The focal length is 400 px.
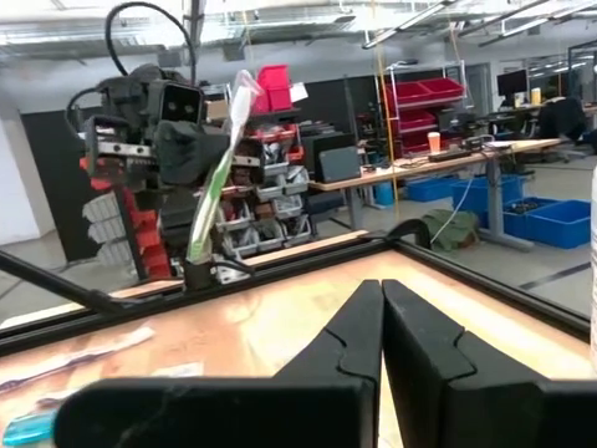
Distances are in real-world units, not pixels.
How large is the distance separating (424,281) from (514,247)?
264.6cm

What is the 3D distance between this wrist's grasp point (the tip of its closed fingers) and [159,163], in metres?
0.334

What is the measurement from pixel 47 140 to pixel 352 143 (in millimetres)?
2830

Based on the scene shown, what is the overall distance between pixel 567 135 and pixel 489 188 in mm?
2619

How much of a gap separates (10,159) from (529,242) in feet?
18.035

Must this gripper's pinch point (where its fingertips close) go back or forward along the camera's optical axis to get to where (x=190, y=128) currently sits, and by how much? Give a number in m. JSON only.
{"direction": "forward", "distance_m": 0.293}

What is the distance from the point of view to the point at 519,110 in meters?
4.359

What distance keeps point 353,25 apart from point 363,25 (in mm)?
123

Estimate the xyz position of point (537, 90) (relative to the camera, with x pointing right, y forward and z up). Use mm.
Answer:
(2912, 4598, 1631)

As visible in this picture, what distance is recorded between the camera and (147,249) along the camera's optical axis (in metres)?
2.582

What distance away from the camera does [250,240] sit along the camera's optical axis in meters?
2.319

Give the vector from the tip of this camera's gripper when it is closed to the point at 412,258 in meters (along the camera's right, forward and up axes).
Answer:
(0.186, 0.608, -0.043)

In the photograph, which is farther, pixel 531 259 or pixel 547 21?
pixel 547 21

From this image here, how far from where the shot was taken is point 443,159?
8.446 ft

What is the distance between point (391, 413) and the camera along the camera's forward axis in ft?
1.150

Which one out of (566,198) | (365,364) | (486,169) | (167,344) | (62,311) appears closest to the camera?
(365,364)

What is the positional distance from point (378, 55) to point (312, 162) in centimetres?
324.7

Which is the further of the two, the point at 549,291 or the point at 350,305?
the point at 549,291

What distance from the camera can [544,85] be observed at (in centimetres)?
492.1

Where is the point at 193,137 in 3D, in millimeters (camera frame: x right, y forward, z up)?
(-96, 386, 80)

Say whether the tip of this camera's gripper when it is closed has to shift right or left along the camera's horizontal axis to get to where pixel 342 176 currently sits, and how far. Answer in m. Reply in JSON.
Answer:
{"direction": "right", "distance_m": 0.242}

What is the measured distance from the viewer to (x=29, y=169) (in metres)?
5.020

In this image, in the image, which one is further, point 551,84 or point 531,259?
point 551,84

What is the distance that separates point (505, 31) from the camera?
4969 millimetres

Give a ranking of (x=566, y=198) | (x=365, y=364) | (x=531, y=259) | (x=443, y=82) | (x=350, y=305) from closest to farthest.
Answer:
(x=365, y=364) < (x=350, y=305) < (x=531, y=259) < (x=566, y=198) < (x=443, y=82)

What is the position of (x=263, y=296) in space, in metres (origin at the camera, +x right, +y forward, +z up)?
(-0.057, 0.677, -0.121)

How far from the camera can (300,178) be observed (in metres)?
2.293
